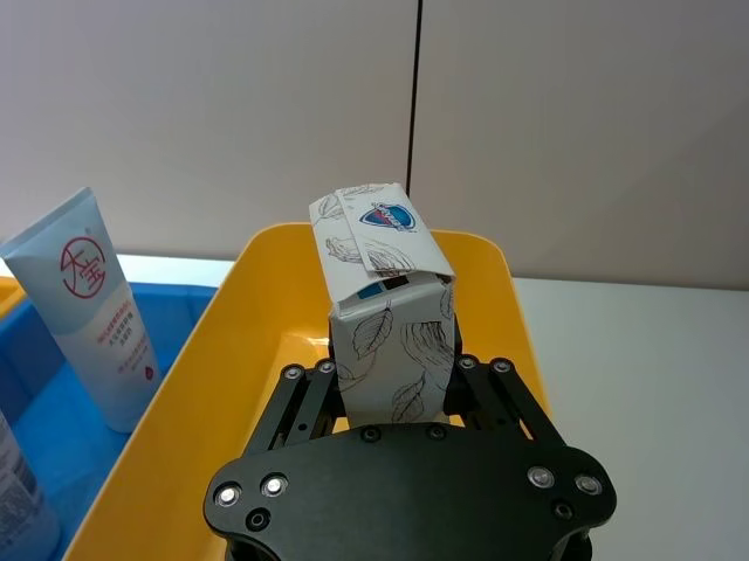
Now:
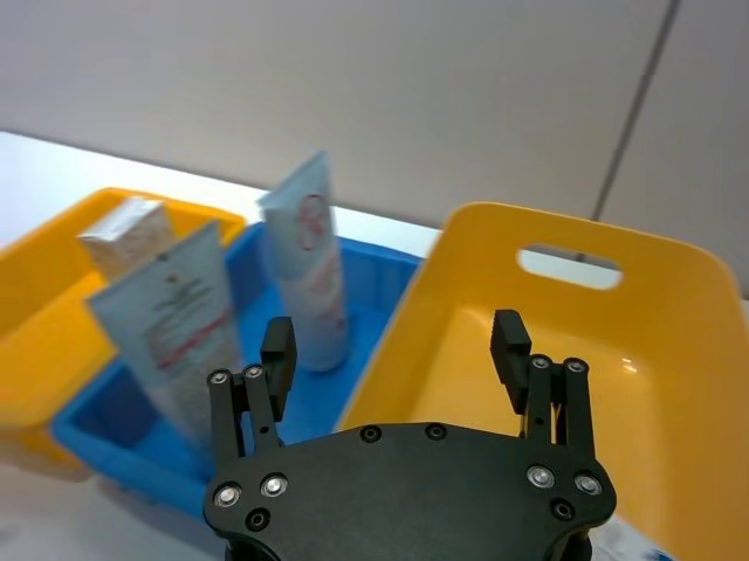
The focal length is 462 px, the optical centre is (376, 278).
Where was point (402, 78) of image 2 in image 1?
[189, 117]
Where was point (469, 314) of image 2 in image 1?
[296, 336]
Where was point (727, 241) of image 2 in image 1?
[507, 231]
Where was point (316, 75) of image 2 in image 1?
[97, 120]
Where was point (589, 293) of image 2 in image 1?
hidden
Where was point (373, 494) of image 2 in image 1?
on the gripper
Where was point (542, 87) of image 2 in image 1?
[323, 113]
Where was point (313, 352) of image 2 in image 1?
[122, 410]
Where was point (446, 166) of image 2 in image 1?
[254, 198]
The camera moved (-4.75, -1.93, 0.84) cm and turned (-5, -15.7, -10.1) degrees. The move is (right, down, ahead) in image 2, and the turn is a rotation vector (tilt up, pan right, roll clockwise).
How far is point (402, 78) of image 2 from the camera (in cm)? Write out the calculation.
Same point in image 1: (189, 117)
Lens distortion: small
With the camera's turn undone = (189, 117) rotated by (5, 15.7, 10.1) degrees = (353, 63)
Disparity in x = 353 - 402 = -49 px
Pixels from centre = 353 - 376 = -23 px
Depth = (focal length * move right - pixels from centre * move ahead) / disparity = (462 * (-4.75) - (-23) * 0.84) / (-49) = (-2194.5 - (-19.32)) / (-49) = -2175.18 / (-49) = 44.4 cm
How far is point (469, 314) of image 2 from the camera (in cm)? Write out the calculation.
Same point in image 1: (296, 336)
Lens distortion: small
With the camera's turn undone = (296, 336) rotated by (5, 15.7, 10.1) degrees = (418, 291)
Disparity in x = 418 - 469 = -51 px
Pixels from centre = 418 - 376 = 42 px
Depth = (focal length * move right - pixels from centre * move ahead) / disparity = (462 * (-4.75) - 42 * 0.84) / (-51) = (-2194.5 - 35.28) / (-51) = -2229.78 / (-51) = 43.7 cm
